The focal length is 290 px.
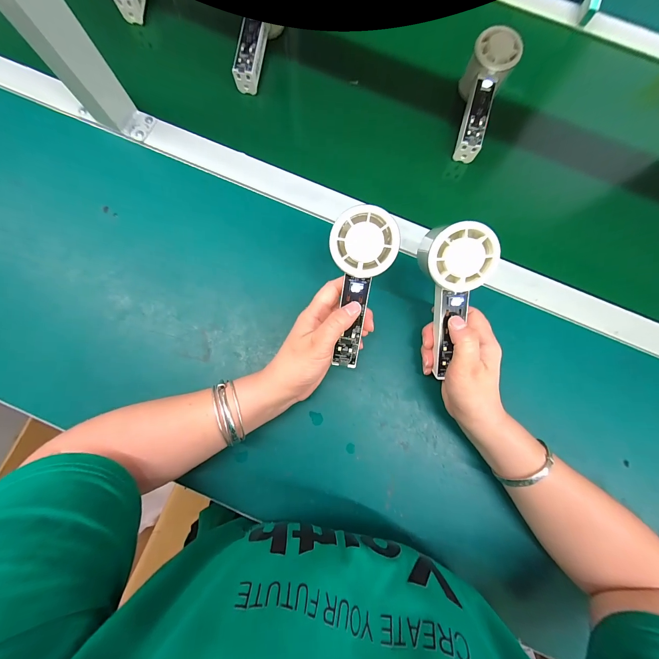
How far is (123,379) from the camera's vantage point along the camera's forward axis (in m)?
0.336

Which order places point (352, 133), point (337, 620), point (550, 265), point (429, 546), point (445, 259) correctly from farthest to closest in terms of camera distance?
point (550, 265), point (352, 133), point (429, 546), point (445, 259), point (337, 620)

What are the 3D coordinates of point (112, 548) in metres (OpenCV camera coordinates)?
(-0.138, 0.139, 0.182)

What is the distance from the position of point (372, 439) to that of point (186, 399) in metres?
0.201

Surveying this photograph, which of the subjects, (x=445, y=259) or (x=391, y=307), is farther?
(x=391, y=307)

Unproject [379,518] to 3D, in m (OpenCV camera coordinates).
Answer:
(0.054, 0.203, 0.308)

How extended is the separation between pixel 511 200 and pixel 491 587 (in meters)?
1.369

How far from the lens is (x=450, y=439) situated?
32.6 cm

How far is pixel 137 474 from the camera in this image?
0.256 metres

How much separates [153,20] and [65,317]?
47.6cm

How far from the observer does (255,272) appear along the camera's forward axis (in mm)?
353

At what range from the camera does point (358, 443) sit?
1.054ft

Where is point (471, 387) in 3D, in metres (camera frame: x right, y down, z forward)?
(0.128, 0.052, 0.260)

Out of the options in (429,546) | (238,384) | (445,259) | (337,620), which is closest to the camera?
(337,620)

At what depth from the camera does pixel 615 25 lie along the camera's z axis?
545mm

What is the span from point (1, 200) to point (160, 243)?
20.4 centimetres

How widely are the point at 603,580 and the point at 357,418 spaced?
254 mm

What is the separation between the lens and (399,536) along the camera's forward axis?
12.17 inches

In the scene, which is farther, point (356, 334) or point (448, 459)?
point (448, 459)

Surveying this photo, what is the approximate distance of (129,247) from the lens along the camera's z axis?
0.356 meters

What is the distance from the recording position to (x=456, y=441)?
32.5 centimetres

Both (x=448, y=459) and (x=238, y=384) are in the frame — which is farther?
(x=448, y=459)

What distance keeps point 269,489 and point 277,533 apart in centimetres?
9.7
